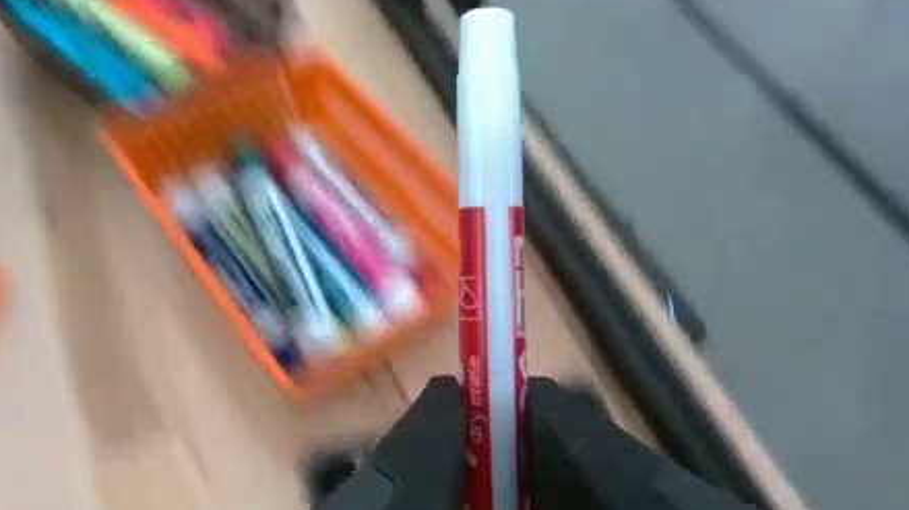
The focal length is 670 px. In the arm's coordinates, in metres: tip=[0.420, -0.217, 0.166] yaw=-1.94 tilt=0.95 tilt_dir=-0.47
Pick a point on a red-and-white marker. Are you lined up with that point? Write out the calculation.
Red-and-white marker: pixel (492, 321)
Going straight down, the gripper lands at: (492, 396)
Error right in the picture ≈ -0.003 m
Error up in the picture ≈ 0.005 m
Picture right, in the arm's axes = (cos(yaw), sin(yaw)) = (cos(-1.94), sin(-1.94)) = (-0.361, -0.933)
Picture up, in the arm's axes = (-sin(yaw), cos(yaw)) = (0.933, -0.361)
Move = error right * picture right + error up * picture up = -0.003 * (-0.361, -0.933) + 0.005 * (0.933, -0.361) = (0.006, 0.001) m
New position = tip + move = (0.420, -0.217) + (0.006, 0.001) = (0.426, -0.216) m
Distance to move = sqrt(0.006^2 + 0.001^2) = 0.006 m
Lined up (within 0.02 m)? 0.006 < 0.02, so yes
